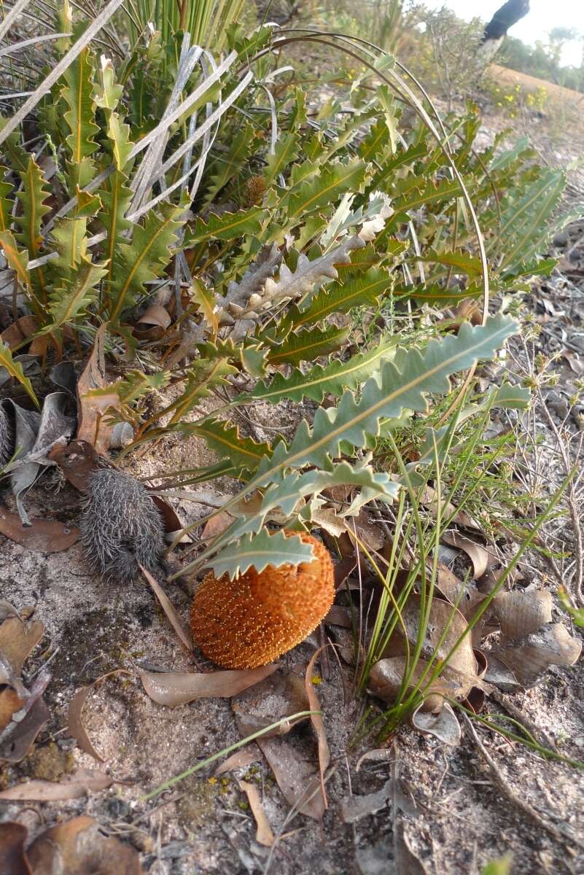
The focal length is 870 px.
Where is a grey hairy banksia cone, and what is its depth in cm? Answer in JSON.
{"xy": [119, 526], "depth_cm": 46.1}
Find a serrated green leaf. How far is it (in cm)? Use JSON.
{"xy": [390, 397], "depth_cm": 43.1}
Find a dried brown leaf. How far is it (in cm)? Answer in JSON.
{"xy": [318, 723], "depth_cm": 44.0}
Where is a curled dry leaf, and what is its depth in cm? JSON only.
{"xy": [273, 747], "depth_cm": 43.5}
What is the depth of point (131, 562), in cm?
47.1
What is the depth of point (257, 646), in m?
0.43
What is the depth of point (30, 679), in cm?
42.2
